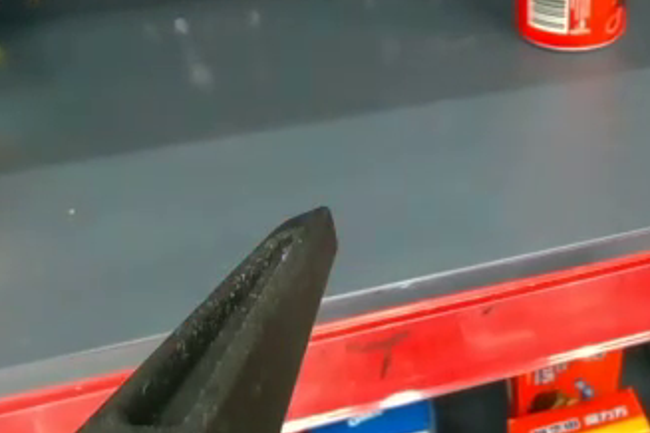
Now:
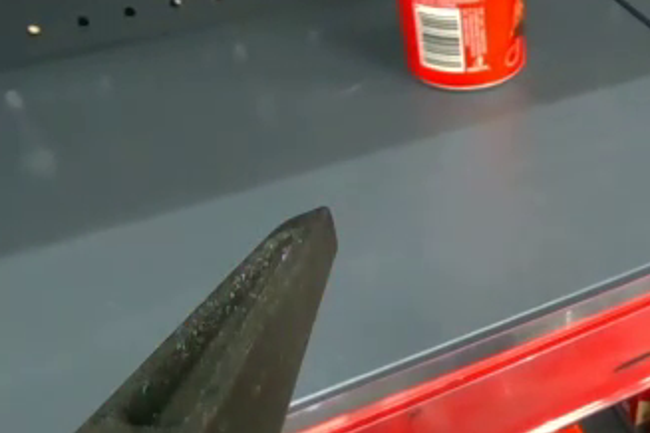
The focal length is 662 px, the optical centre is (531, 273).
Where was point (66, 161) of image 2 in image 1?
[218, 79]
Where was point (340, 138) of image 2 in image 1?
[450, 81]
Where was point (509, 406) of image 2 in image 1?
[575, 318]
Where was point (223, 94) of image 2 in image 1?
[352, 36]
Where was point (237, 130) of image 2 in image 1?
[361, 66]
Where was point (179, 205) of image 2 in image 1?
[308, 122]
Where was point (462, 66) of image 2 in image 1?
[565, 28]
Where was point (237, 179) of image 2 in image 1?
[357, 106]
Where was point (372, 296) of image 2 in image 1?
[463, 211]
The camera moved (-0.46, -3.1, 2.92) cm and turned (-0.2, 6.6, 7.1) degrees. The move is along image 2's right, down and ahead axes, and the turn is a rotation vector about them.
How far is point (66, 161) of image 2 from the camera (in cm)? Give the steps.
Same point in image 1: (218, 79)
Lens distortion: small
Without the rotation = (218, 79) rotated by (0.2, -6.6, -7.1) degrees = (95, 111)
Parallax in y = 111 - 161 = -50 px
Pixels from centre = 111 - 273 = -162 px
Depth = (focal length × move down - pixels from centre × move ahead) / parallax = (662 × (-3.1) - (-162) × 2.92) / (-50) = (-2052.2 - (-473.04)) / (-50) = -1579.16 / (-50) = 31.6 cm
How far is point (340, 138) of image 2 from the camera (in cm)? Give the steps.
Same point in image 1: (450, 81)
Lens distortion: small
Without the rotation = (450, 81) rotated by (0.2, -6.6, -7.1) degrees = (347, 91)
Parallax in y = 91 - 138 = -47 px
Pixels from centre = 91 - 273 = -182 px
Depth = (focal length × move down - pixels from centre × move ahead) / parallax = (662 × (-3.1) - (-182) × 2.92) / (-47) = (-2052.2 - (-531.44)) / (-47) = -1520.76 / (-47) = 32.4 cm
